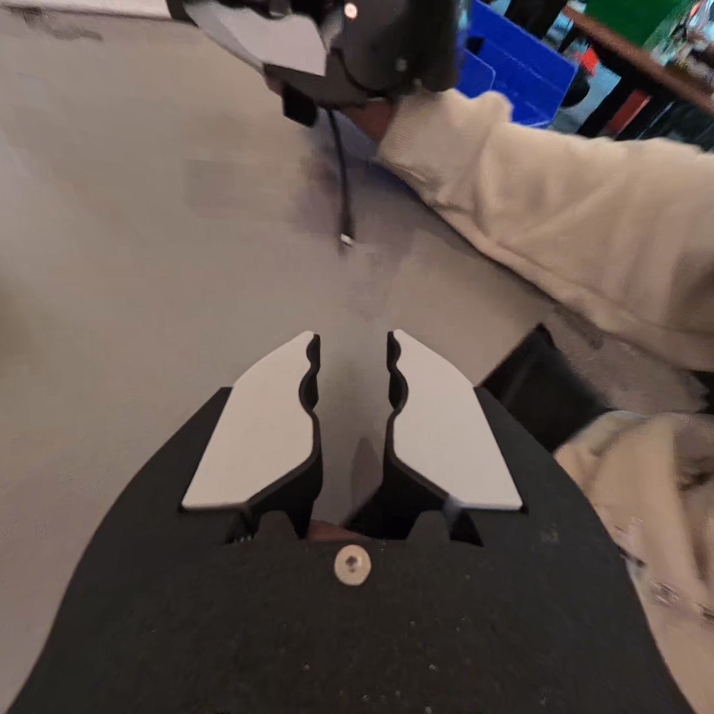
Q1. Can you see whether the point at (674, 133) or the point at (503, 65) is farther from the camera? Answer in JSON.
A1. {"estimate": "point at (674, 133)"}

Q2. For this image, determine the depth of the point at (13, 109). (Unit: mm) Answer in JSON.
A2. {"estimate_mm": 237}

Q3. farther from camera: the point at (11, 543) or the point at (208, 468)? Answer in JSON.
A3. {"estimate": "point at (11, 543)"}

